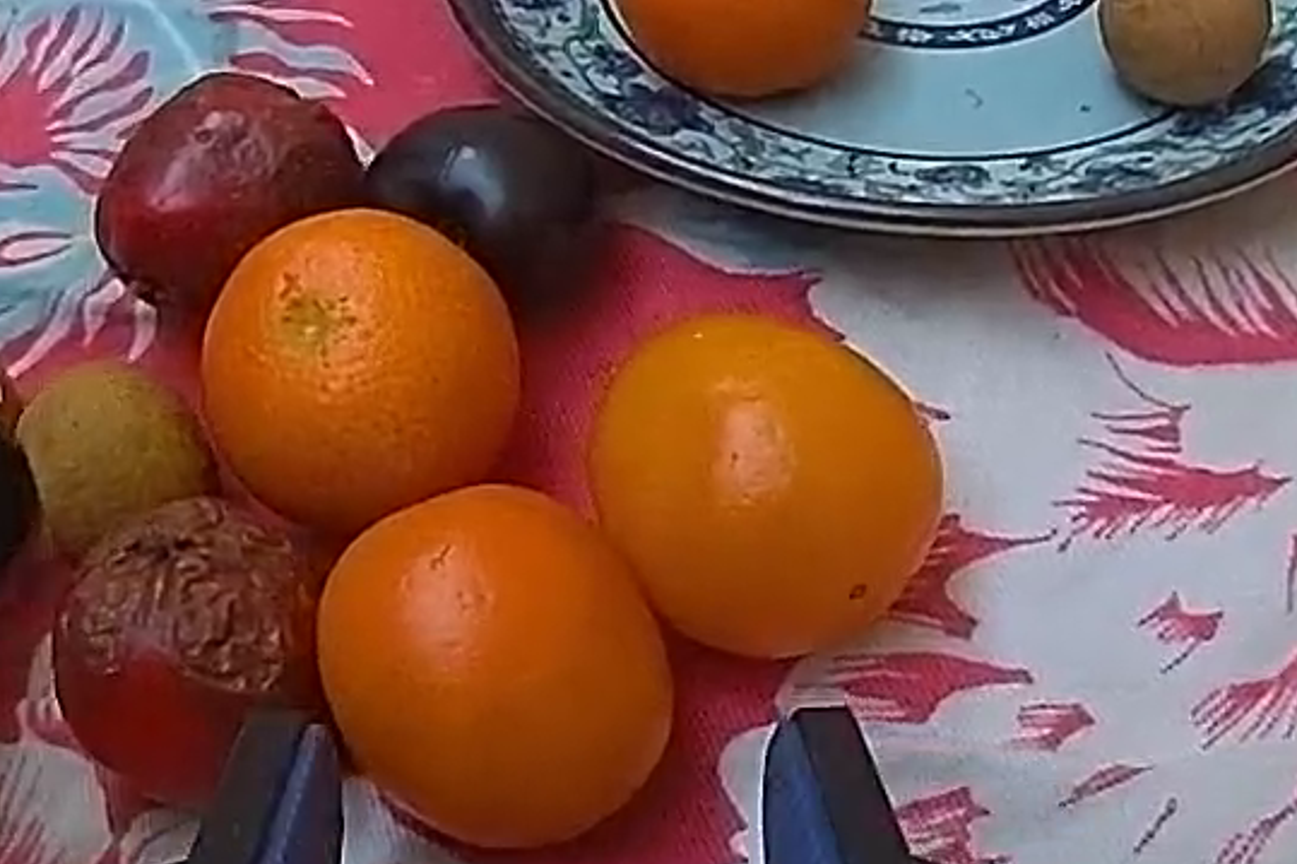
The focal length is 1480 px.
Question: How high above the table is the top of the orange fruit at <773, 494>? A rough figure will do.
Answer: 3 centimetres

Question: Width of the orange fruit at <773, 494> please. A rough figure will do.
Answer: 4 centimetres

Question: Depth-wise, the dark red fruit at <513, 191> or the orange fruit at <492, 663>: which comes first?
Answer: the orange fruit

